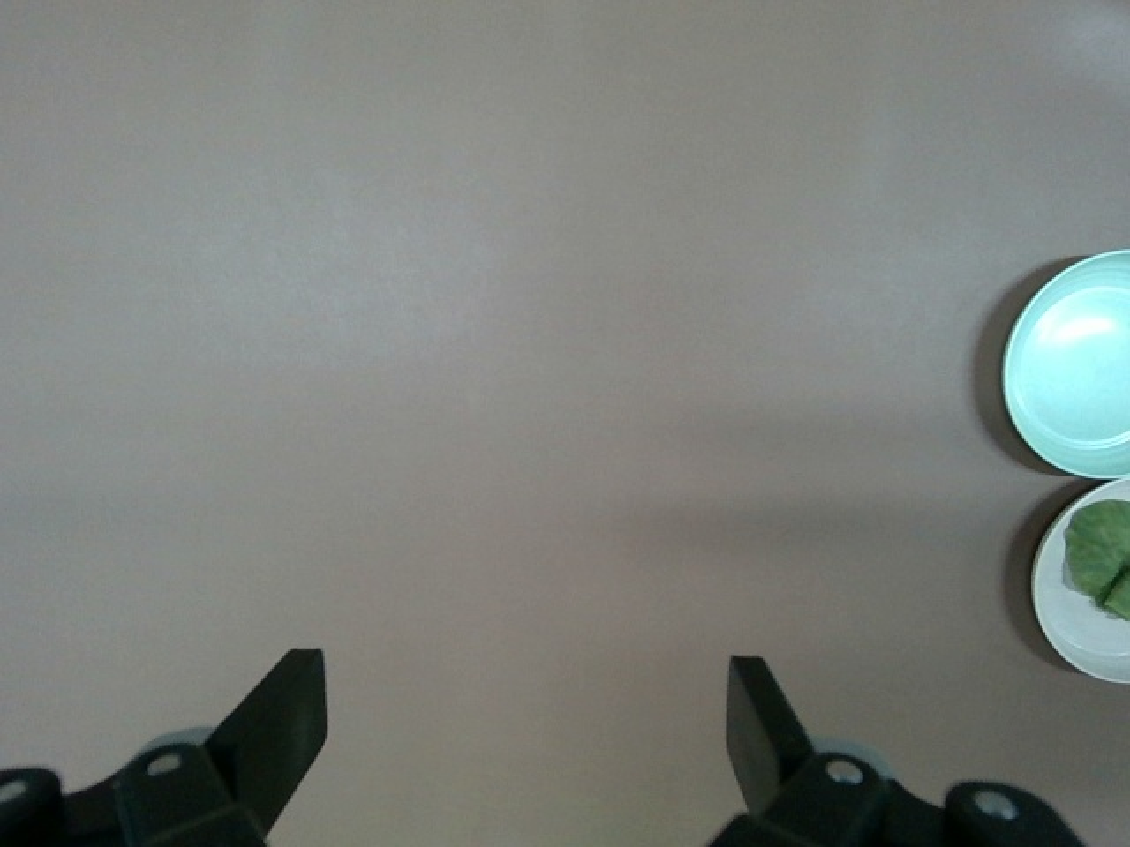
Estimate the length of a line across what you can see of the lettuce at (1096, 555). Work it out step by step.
Actual size ~ 9.6 cm
Edge pixels: (1096, 503), (1096, 604)
Apparent size = 604 - 503 = 101 px
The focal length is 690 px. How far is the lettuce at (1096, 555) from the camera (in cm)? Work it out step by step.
Depth = focal length * actual size / apparent size = 690 * 9.6 / 101 = 65.6 cm
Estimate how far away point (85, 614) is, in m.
0.638
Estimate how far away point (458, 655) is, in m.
0.644
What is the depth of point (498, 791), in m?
0.662
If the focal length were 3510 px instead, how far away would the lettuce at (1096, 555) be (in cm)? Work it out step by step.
Depth = focal length * actual size / apparent size = 3510 * 9.6 / 101 = 333.6 cm
